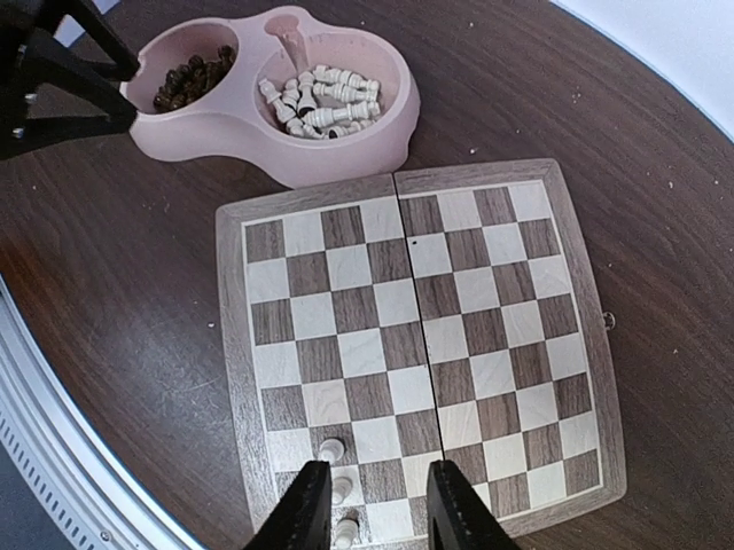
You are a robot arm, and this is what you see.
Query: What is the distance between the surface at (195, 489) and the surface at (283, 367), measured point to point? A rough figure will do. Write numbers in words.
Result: five inches
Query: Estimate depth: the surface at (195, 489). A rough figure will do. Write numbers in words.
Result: ten inches
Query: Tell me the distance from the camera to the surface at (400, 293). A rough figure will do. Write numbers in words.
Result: eleven inches
